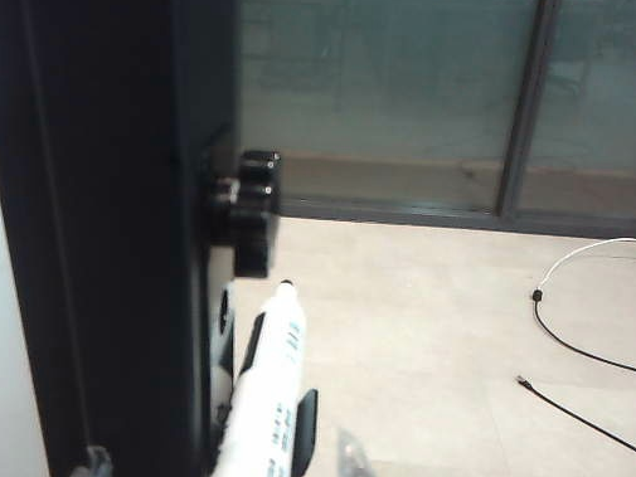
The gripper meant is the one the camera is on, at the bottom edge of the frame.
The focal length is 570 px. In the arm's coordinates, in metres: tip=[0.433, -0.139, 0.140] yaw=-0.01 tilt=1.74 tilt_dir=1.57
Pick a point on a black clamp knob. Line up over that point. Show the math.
Black clamp knob: pixel (243, 199)
Going straight down, the gripper lands at: (224, 467)
Gap right in the picture: about 0.001 m
Gap up in the picture: about 0.010 m
Picture right, in the arm's axes = (cos(yaw), sin(yaw)) = (cos(-0.01), sin(-0.01)) = (1.000, -0.010)
Picture up, in the arm's axes = (-sin(yaw), cos(yaw)) = (0.010, 1.000)
Move = gap right * picture right + gap up * picture up = 0.001 * (1.000, -0.010) + 0.010 * (0.010, 1.000) = (0.001, 0.010) m
Target = tip + move = (0.433, -0.139) + (0.001, 0.010) = (0.434, -0.129) m
Distance to move = sqrt(0.001^2 + 0.010^2) = 0.010 m
Lined up before moving (within 0.02 m)? 0.010 < 0.02, so yes
